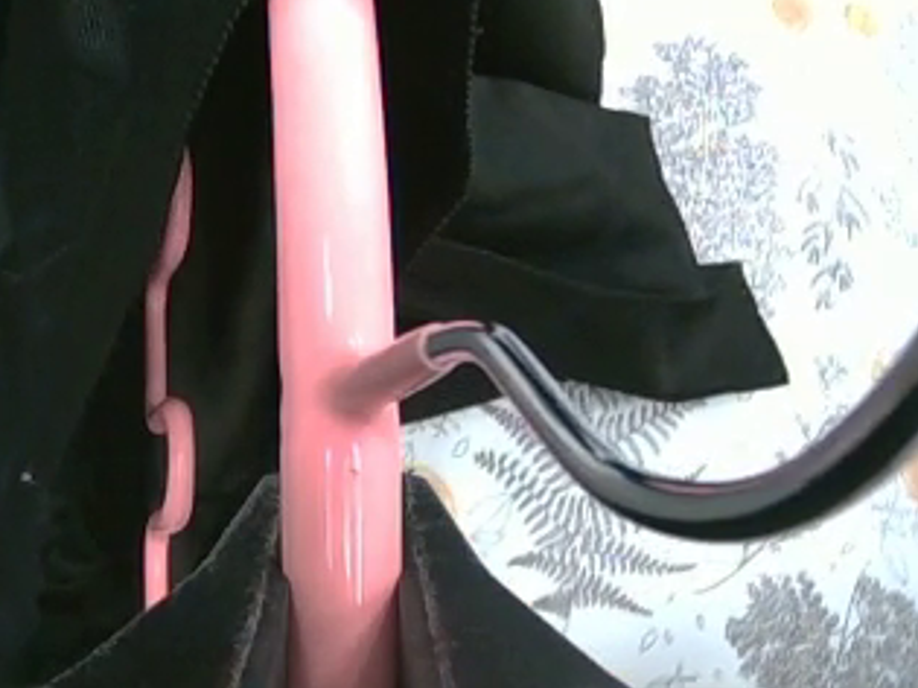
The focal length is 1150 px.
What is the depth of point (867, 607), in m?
0.468
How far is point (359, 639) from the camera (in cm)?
10.2
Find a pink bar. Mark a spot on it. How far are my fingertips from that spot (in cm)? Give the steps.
Where the fingertips would meet: at (348, 504), depth ≈ 14.9 cm
Pink bar: at (342, 467), depth ≈ 10.4 cm
Forward = object depth - fingertip depth = 10.4 - 14.9 = -4.5 cm
Right of the fingertips ≈ 0.0 cm
Down from the fingertips ≈ -0.9 cm
Total distance = sqrt(forward^2 + right^2 + down^2) = sqrt((-4.5)^2 + 0.0^2 + (-0.9)^2) = 4.6 cm
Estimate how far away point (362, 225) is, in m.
0.110
